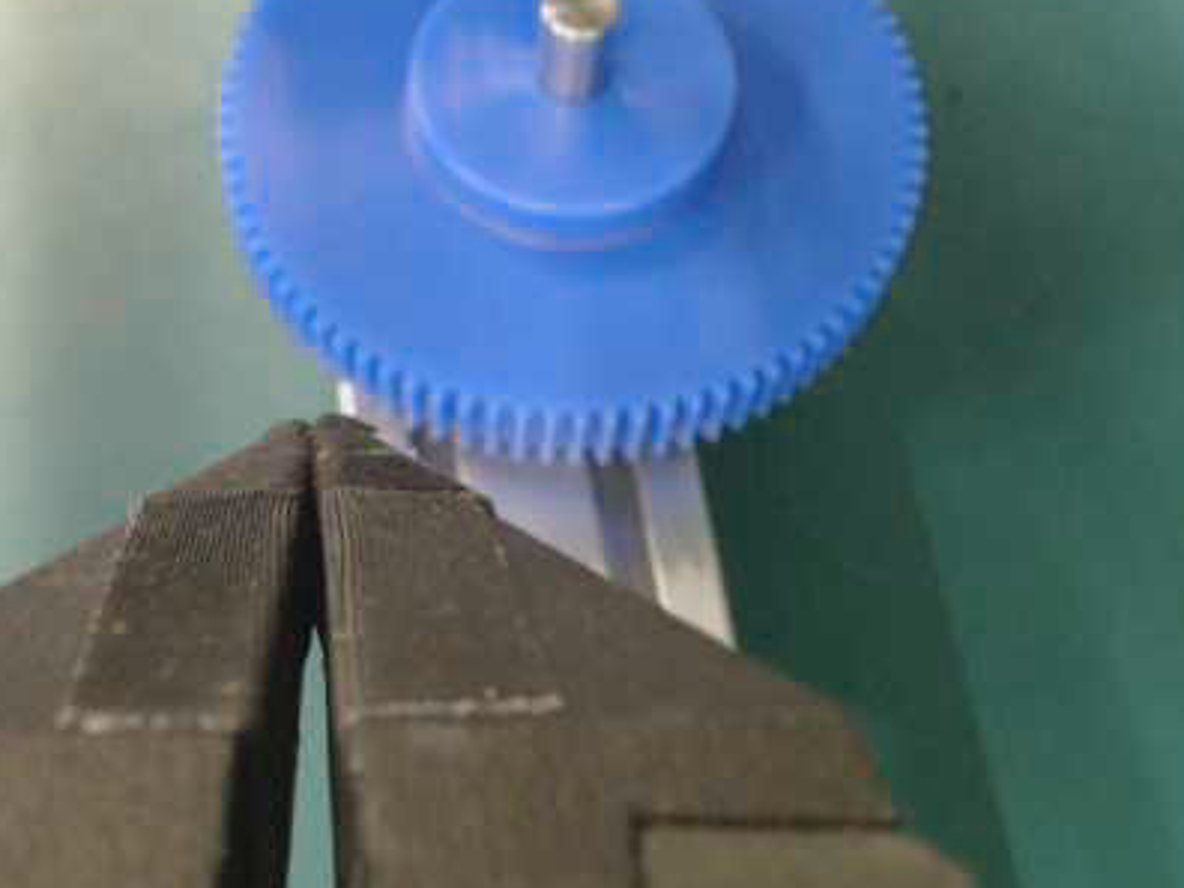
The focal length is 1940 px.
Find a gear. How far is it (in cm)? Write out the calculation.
Pixel: (608, 276)
Edges: (222, 153), (925, 153)
Size in pixels = 925 − 222 = 703 px
True size ≈ 11.7 cm
Distance from the camera = focal length × true size / size in pixels = 1940 × 11.7 / 703 = 32.3 cm
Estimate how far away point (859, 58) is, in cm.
33.0
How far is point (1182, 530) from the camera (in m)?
0.34
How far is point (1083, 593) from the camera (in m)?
0.34
